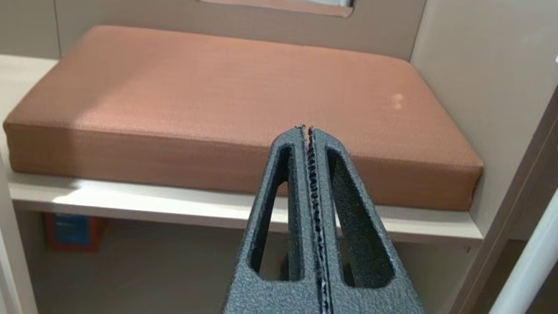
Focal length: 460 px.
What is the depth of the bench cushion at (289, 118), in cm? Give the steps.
Real size ≈ 67.6 cm
Edges: (25, 95), (462, 134)
Size in the image = √((462 − 25)² + (134 − 95)²) = 439 px
Distance = focal length × real size ÷ size in the image = 460 × 67.6 ÷ 439 = 70.8 cm
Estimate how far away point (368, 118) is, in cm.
74.6
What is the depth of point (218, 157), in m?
0.658
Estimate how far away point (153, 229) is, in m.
1.108
